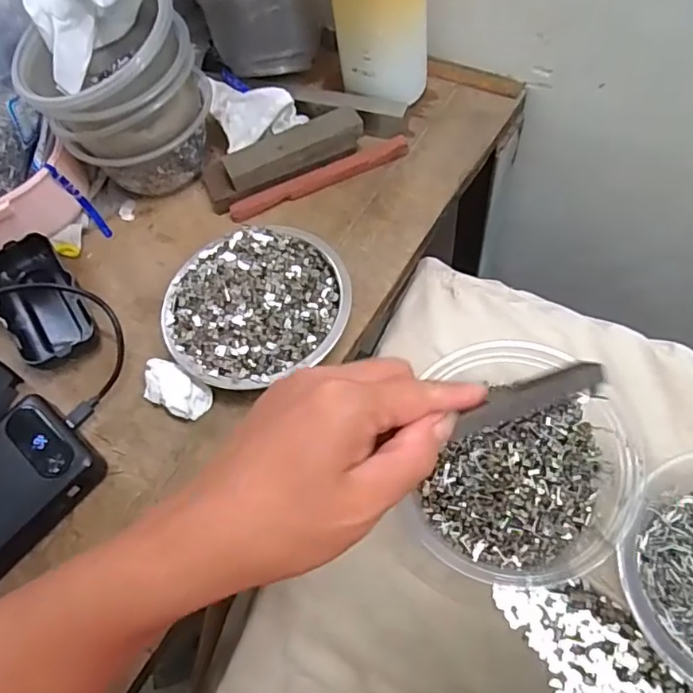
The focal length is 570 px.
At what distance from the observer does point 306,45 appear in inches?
18.95

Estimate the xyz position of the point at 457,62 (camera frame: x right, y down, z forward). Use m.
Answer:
(0.097, -0.249, 0.497)

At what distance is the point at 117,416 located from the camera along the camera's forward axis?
0.375 metres

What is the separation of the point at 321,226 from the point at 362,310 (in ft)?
0.274

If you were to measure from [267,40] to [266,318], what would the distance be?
254mm

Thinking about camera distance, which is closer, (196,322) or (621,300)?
(196,322)

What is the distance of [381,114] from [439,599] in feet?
1.193

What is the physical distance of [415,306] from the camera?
428 mm

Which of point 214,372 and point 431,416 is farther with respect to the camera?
point 214,372

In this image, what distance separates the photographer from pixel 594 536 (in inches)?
12.60

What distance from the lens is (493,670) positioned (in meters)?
0.302

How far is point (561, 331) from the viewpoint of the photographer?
0.402 meters

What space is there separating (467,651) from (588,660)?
62 millimetres

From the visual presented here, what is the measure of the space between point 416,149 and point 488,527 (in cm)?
29.5

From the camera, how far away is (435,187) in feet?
1.425

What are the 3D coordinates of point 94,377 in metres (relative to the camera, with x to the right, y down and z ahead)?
(-0.174, 0.021, 0.394)

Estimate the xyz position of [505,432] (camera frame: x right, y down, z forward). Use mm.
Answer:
(93, 50, 331)

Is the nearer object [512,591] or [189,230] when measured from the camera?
[512,591]

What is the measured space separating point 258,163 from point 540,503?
12.08 inches

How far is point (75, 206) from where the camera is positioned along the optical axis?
1.455ft

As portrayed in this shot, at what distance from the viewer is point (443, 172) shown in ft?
1.442

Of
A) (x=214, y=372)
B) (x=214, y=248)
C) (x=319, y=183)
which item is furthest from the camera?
(x=319, y=183)

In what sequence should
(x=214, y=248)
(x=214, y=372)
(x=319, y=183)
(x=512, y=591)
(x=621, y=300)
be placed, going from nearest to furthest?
1. (x=512, y=591)
2. (x=214, y=372)
3. (x=214, y=248)
4. (x=319, y=183)
5. (x=621, y=300)
